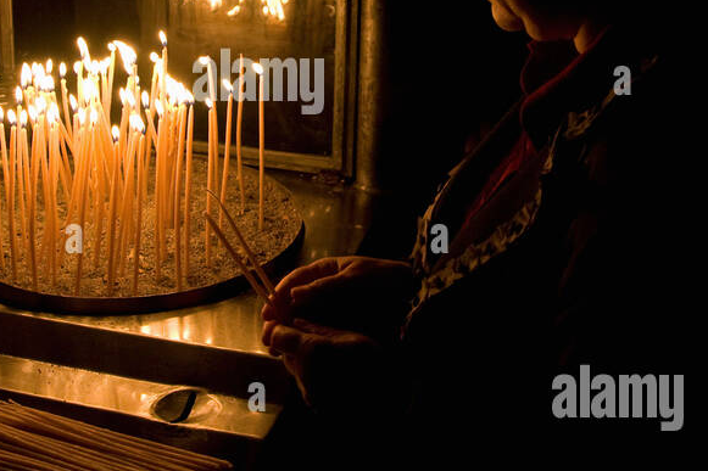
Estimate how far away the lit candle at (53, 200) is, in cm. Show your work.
Endpoints: (53, 103), (53, 275)
True size ≈ 33.9 cm
Size in the image = 275 - 103 = 172 px
Focal length ≈ 1140 px
Distance from the camera = focal length * true size / size in the image = 1140 * 33.9 / 172 = 224.7 cm
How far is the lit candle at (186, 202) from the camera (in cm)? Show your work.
Endpoints: (189, 106), (180, 282)
True size ≈ 33.6 cm
Size in the image = sqrt((189 - 180)^2 + (282 - 106)^2) = 176 px
Distance from the camera = focal length * true size / size in the image = 1140 * 33.6 / 176 = 217.6 cm
